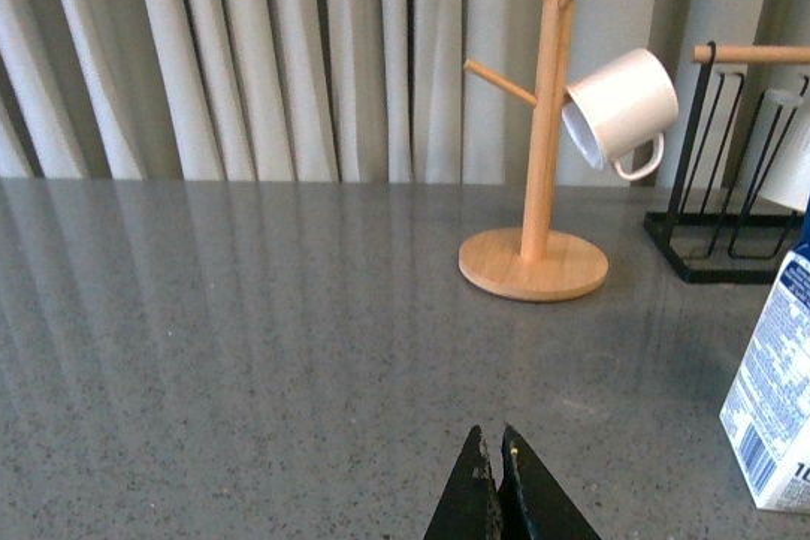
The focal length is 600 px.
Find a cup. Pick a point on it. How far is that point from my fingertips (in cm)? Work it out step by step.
Where the fingertips would meet: pixel (480, 436), depth ~ 10.2 cm
Cup: pixel (622, 106), depth ~ 42.8 cm
Forward = object depth - fingertip depth = 42.8 - 10.2 = 32.6 cm
Right of the fingertips ~ 13.1 cm
Down from the fingertips ~ -16.8 cm
Straight-line distance = sqrt(forward**2 + right**2 + down**2) = sqrt(32.6**2 + 13.1**2 + (-16.8)**2) = 38.9 cm
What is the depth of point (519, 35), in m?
0.63
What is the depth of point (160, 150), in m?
0.73
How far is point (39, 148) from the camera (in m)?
0.71
